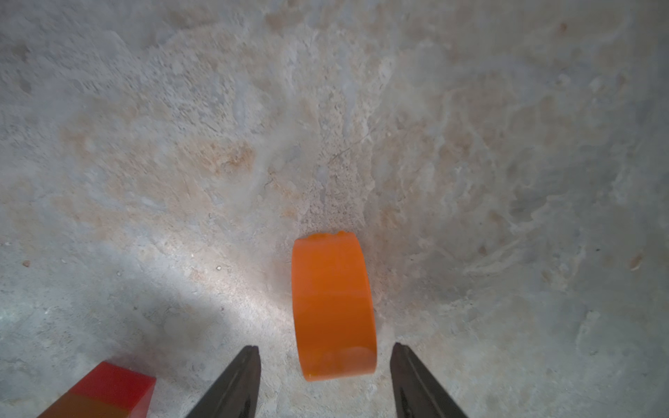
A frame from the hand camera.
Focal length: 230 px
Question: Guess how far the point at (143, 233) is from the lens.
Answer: Around 123 millimetres.

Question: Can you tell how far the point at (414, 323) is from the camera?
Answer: Around 135 millimetres.

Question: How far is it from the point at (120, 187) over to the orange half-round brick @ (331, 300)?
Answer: Around 118 millimetres.

